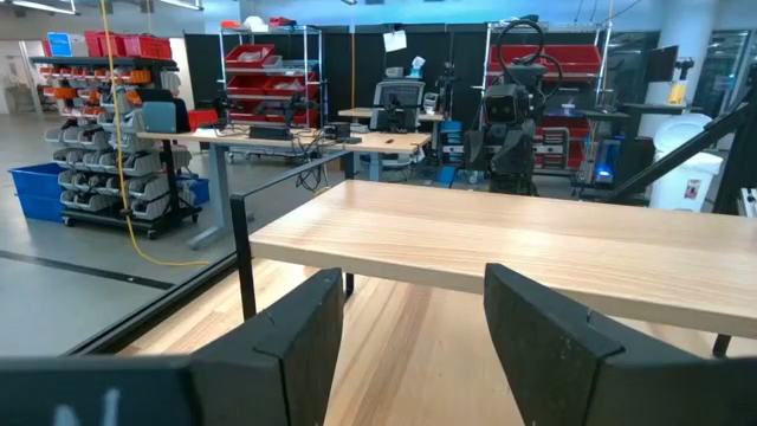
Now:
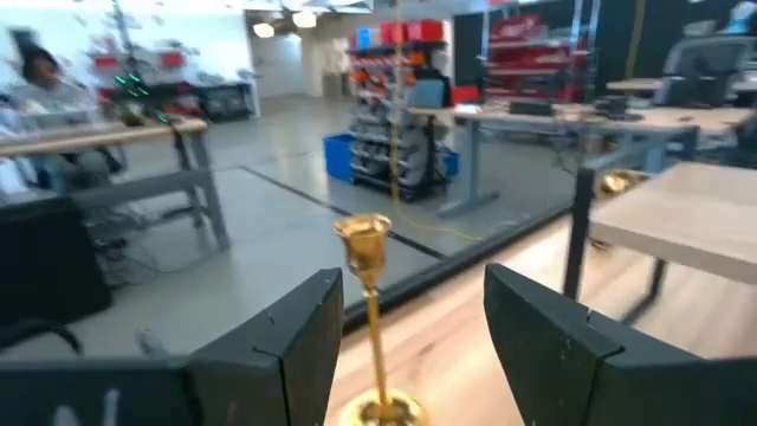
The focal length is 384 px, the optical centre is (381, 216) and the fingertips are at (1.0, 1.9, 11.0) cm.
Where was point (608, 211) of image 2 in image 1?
[268, 227]
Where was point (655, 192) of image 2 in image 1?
[316, 207]
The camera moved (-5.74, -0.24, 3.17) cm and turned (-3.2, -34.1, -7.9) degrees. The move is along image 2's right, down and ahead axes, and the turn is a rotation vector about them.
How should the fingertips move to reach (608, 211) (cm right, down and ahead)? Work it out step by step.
In image 1: (268, 227)
Lens distortion: small
With the camera's turn undone = (268, 227) rotated by (3.2, 34.1, 7.9) degrees = (504, 206)
Disparity in x = 504 − 608 = -104 px
Pixels from centre = 504 − 381 = 123 px
Depth = (focal length × move right − pixels from centre × move ahead) ÷ disparity = (384 × (-5.74) − 123 × 3.17) ÷ (-104) = (-2204.16 − 389.91) ÷ (-104) = -2594.07 ÷ (-104) = 24.9 cm
Right of the camera = (x − centre x) × depth ÷ focal length = (608 − 381) × 24.9 ÷ 384 = 14.7 cm
Down from the camera = (y − centre y) × depth ÷ focal length = (211 − 216) × 24.9 ÷ 384 = -0.3 cm
Offset = (right, down, depth) − fingertips = (14.7, -0.3, 24.9) − (1.0, 1.9, 11.0) = (13.7, -2.2, 13.9) cm
Would closing now pinch that exact spot? no
